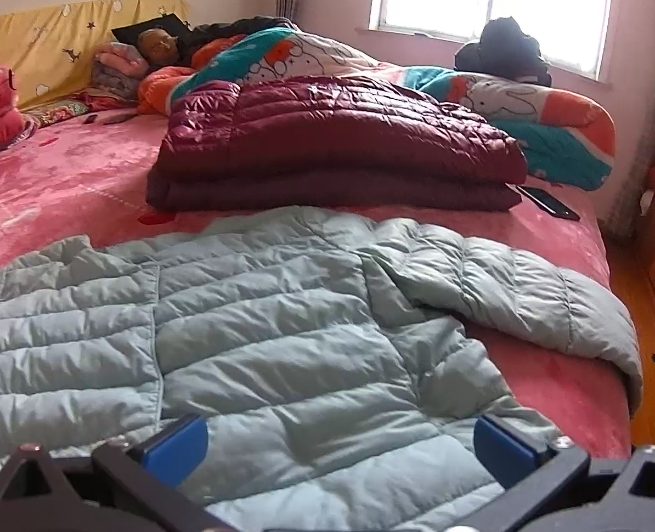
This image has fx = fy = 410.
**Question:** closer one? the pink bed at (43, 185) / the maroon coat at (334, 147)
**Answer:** the maroon coat

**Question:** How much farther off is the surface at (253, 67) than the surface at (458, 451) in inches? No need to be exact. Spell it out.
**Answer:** thirty-three inches

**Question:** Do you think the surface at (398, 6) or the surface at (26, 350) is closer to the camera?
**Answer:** the surface at (26, 350)

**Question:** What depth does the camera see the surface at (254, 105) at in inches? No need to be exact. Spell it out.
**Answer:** twenty inches

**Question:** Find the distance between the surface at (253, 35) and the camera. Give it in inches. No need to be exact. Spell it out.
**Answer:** forty-two inches

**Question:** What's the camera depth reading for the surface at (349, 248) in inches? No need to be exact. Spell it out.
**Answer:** thirteen inches

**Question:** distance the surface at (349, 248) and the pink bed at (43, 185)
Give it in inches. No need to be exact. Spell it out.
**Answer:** twenty-five inches

